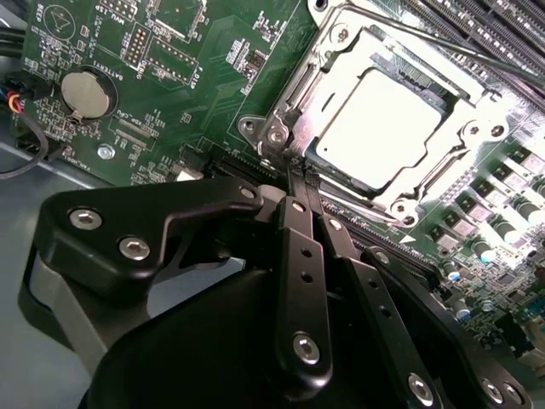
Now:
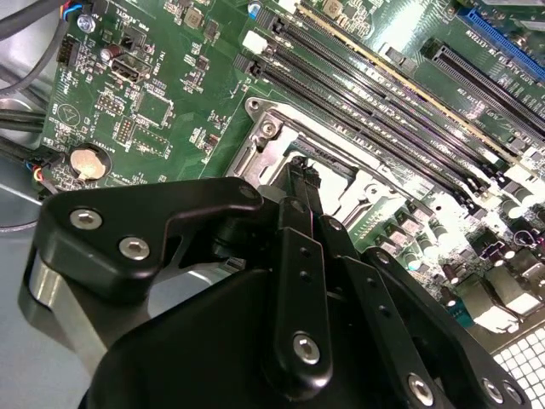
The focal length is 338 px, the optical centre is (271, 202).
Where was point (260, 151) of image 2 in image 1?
[325, 71]
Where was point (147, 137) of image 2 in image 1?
[168, 55]
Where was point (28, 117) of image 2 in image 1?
[5, 34]
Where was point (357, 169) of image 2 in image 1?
[455, 98]
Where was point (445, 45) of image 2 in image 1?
out of view
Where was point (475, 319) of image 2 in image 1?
out of view
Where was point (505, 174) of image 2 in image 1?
out of view
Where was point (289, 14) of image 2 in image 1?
out of view
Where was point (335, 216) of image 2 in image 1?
[417, 167]
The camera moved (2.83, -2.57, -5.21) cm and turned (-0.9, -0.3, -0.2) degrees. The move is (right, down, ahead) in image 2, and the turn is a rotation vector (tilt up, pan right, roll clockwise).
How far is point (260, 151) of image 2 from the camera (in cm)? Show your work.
Same point in image 1: (325, 71)
Lens distortion: small
Corrected for the turn = (325, 71) rotated by (0.9, 0.3, 0.2) degrees = (328, 65)
Disparity in y = 65 − 151 = -86 px
Pixels from centre = 65 − 202 = -137 px
Depth = (focal length × move down − pixels from centre × move ahead) / disparity = (338 × (-2.57) − (-137) × (-5.21)) / (-86) = (-868.66 − 713.77) / (-86) = -1582.43 / (-86) = 18.4 cm
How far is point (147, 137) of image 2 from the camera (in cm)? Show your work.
Same point in image 1: (168, 55)
Lens distortion: small
Corrected for the turn = (168, 55) rotated by (0.9, 0.3, 0.2) degrees = (170, 49)
Disparity in y = 49 − 137 = -88 px
Pixels from centre = 49 − 202 = -153 px
Depth = (focal length × move down − pixels from centre × move ahead) / disparity = (338 × (-2.57) − (-153) × (-5.21)) / (-88) = (-868.66 − 797.13) / (-88) = -1665.79 / (-88) = 18.9 cm
